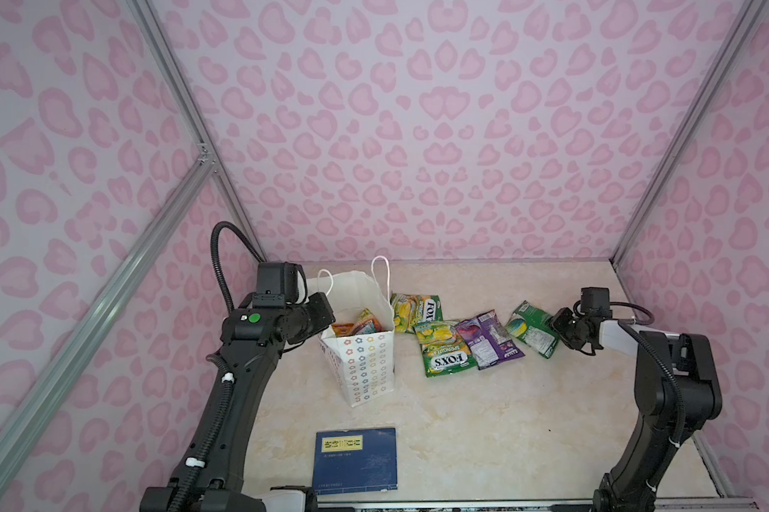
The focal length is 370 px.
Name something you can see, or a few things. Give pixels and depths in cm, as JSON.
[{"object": "dark blue booklet", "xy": [363, 453], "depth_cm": 83.3}]
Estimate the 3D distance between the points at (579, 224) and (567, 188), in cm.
15.0
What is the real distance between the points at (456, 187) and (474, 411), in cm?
61.5
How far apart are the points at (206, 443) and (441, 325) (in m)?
0.683
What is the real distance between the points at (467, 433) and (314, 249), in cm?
74.9
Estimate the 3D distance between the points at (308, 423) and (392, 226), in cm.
61.6
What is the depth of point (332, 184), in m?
1.041
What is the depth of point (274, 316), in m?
0.515
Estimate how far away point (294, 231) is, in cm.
116.3
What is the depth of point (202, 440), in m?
0.416
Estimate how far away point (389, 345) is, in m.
0.768
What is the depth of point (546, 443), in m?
0.858
